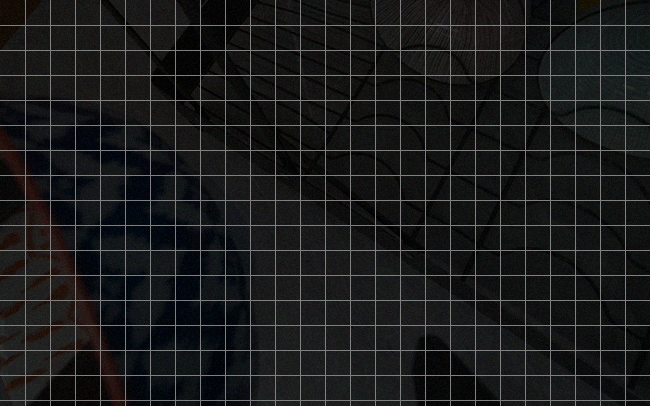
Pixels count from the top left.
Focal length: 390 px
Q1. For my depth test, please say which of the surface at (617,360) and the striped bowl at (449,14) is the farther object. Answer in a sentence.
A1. Out of the surface at (617,360) and the striped bowl at (449,14), the one further from the camera is the striped bowl at (449,14).

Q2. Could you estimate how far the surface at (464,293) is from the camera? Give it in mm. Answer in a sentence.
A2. The surface at (464,293) is at a depth of 282 mm.

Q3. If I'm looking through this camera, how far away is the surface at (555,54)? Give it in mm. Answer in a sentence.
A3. The surface at (555,54) lies at roughly 263 mm from the camera.

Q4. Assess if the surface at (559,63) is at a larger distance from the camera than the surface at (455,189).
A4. no

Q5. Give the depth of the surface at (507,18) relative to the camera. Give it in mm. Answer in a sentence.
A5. The estimated depth of the surface at (507,18) from the camera is 290 mm.

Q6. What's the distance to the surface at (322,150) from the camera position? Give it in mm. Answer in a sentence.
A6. In this image, the depth of the surface at (322,150) is roughly 340 mm.

